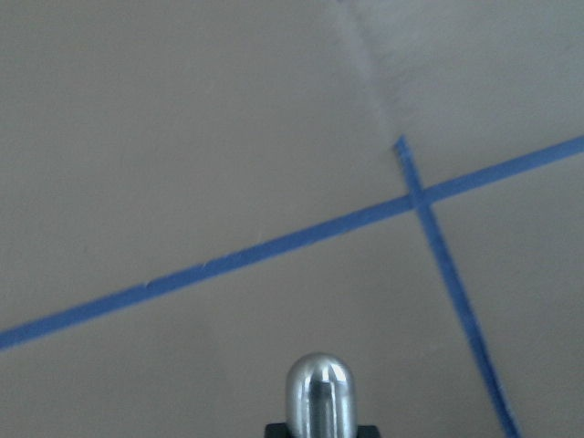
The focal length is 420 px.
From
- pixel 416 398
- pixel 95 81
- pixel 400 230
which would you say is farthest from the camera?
pixel 95 81

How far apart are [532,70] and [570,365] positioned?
7.43 inches

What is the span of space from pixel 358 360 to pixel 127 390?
0.129 meters

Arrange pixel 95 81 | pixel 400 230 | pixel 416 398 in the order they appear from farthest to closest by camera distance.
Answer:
pixel 95 81 → pixel 400 230 → pixel 416 398

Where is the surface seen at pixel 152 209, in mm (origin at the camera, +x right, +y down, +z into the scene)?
(-86, -7, 260)

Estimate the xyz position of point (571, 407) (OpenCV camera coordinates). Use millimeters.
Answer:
(155, 104, 235)

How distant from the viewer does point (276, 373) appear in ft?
0.778

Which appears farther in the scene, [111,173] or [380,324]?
[111,173]

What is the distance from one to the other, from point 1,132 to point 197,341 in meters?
0.186

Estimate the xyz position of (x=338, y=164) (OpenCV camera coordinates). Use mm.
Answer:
(29, -36, 268)

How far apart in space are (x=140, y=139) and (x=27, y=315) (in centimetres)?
12.3

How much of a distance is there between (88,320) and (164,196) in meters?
0.084

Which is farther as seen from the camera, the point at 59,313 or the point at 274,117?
the point at 274,117

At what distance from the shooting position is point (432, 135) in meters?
0.273

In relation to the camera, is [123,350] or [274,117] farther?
[274,117]

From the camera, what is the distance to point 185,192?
0.864ft

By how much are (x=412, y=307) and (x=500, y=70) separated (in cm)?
17.1

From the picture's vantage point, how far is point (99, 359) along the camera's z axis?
23.9 centimetres

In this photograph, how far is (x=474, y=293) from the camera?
249 mm

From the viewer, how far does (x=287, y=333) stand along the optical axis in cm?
24.3

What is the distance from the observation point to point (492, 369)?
23.8 centimetres

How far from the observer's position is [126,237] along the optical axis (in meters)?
0.256

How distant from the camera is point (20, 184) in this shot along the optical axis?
264mm
